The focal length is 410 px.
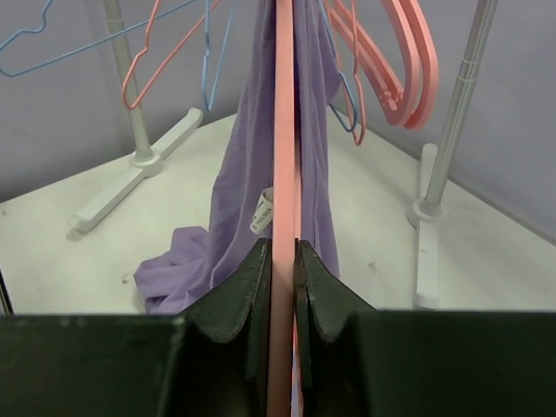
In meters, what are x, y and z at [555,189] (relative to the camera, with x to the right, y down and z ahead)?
(0.434, -0.029, 0.628)

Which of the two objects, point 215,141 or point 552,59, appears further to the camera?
point 215,141

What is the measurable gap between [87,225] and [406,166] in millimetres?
569

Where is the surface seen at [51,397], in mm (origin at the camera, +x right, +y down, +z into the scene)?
(-17, 14, 30)

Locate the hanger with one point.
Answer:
[284,99]

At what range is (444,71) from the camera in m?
0.699

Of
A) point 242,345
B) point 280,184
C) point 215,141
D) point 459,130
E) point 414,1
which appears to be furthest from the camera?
point 215,141

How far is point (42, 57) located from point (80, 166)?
22.0cm

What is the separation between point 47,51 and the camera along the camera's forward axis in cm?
64.3

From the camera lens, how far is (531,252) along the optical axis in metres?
0.623

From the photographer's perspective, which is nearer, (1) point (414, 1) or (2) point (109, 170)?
(1) point (414, 1)

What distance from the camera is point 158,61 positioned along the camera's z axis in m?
0.765

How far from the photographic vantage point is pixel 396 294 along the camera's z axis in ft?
1.870

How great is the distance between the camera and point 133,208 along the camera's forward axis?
27.20 inches

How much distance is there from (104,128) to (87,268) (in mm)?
304

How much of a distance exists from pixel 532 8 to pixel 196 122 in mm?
614

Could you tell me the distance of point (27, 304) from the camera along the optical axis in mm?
557

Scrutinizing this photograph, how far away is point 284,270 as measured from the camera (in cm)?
11.9
